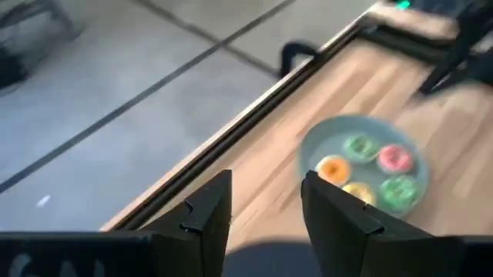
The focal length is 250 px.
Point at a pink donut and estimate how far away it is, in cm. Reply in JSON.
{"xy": [394, 156], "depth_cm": 38.4}
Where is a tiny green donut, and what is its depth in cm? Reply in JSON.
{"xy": [362, 148], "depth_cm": 40.9}
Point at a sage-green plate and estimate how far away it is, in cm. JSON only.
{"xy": [324, 139], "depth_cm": 42.2}
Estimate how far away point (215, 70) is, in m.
2.117
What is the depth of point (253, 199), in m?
0.383
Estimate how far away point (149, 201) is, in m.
0.385
